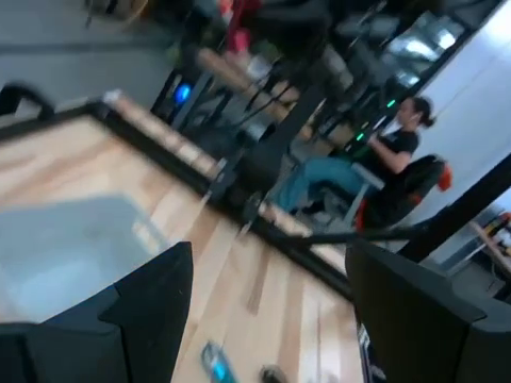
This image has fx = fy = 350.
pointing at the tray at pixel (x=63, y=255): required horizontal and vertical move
Move 9.2 inches to the left and 6.7 inches down.

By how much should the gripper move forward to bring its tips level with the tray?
Something like 11.5 inches.

